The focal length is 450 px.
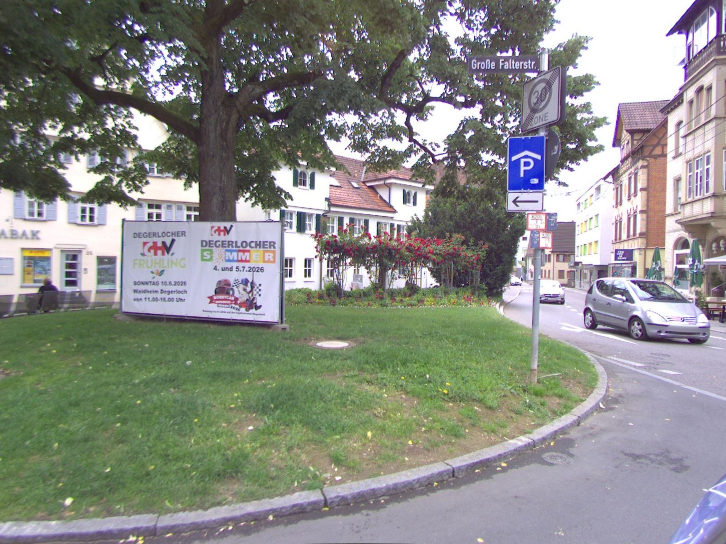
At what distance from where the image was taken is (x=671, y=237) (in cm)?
2783

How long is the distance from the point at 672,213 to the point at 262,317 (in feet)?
94.8

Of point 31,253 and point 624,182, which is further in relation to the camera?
point 624,182

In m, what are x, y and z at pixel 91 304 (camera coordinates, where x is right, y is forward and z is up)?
(-6.63, 10.99, -0.76)

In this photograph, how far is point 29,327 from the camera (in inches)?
310

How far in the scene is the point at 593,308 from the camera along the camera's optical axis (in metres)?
13.7

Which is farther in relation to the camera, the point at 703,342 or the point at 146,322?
the point at 703,342

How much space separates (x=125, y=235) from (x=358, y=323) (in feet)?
16.1

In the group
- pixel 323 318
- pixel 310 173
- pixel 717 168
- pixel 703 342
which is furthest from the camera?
pixel 310 173

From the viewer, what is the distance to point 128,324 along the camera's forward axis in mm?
7991

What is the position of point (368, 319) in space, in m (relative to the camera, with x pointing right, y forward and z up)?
(0.12, 10.00, -1.01)

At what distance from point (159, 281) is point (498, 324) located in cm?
723

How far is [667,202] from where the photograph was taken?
3320 cm

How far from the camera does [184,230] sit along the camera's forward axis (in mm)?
8580

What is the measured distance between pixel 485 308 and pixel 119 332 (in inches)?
462

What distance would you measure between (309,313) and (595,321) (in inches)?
354

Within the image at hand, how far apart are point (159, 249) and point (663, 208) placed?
36.1 metres

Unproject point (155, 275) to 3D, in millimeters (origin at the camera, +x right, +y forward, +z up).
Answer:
(-4035, 8755, -63)

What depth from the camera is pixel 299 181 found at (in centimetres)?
2637

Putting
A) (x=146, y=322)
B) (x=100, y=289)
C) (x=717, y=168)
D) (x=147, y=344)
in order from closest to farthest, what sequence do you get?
(x=147, y=344)
(x=146, y=322)
(x=100, y=289)
(x=717, y=168)

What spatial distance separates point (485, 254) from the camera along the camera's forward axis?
23.3m

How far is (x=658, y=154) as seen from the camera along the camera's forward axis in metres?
33.3

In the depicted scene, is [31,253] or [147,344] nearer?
[147,344]
